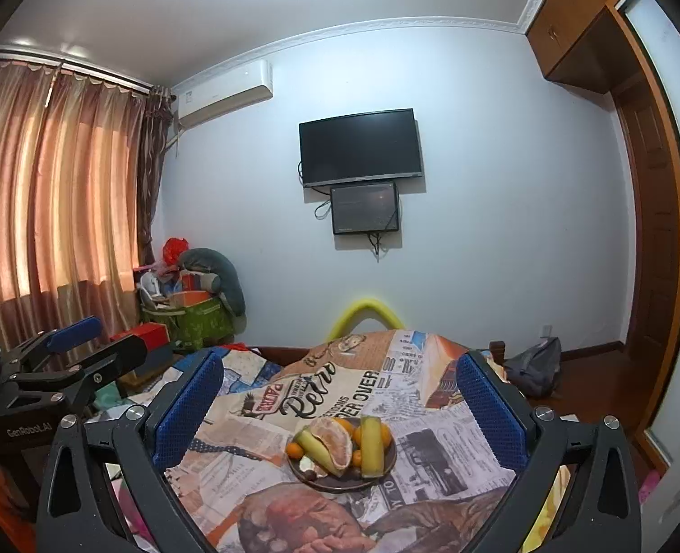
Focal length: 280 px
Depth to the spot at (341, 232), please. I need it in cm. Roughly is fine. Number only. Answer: 165
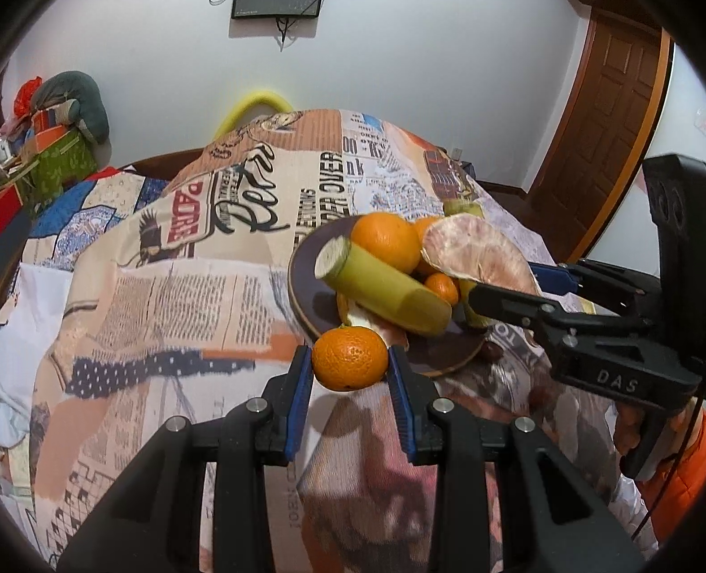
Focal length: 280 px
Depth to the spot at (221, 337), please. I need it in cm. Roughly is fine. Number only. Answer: 19
